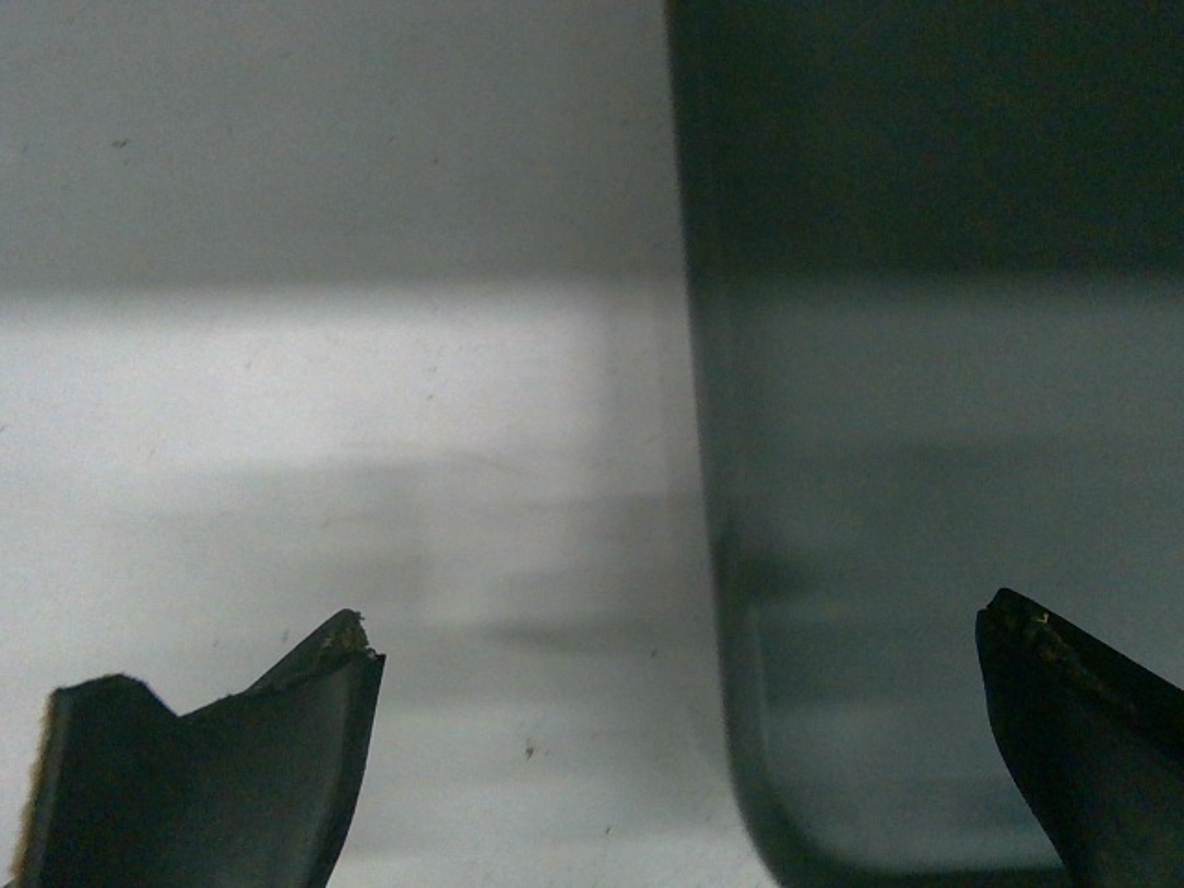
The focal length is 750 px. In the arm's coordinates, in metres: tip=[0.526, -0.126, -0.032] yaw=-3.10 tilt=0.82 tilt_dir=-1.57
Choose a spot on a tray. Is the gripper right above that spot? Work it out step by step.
Tray: at (722, 557)
Where the gripper would land: (648, 647)
Gap right in the picture ≈ 0.015 m
Gap up in the picture ≈ 0.016 m
Picture right, in the arm's axes = (cos(yaw), sin(yaw)) = (cos(-3.10), sin(-3.10)) = (-0.999, -0.042)
Picture up, in the arm's axes = (-sin(yaw), cos(yaw)) = (0.042, -0.999)
Move = gap right × picture right + gap up × picture up = 0.015 × (-0.999, -0.042) + 0.016 × (0.042, -0.999) = (-0.014, -0.017) m
Goal = tip + move = (0.526, -0.126) + (-0.014, -0.017) = (0.512, -0.143) m
Distance to move = √((-0.014)² + (-0.017)²) = 0.022 m
Lined up (within 0.02 m)? 0.022 ≥ 0.02, so no
